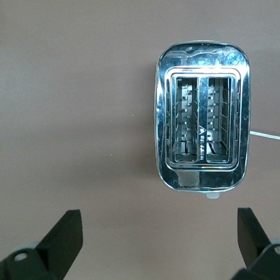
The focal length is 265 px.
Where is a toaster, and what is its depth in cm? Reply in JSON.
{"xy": [204, 117], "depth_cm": 41.8}
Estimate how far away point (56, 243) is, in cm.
11.9
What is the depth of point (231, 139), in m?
0.44
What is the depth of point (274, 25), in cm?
56.9
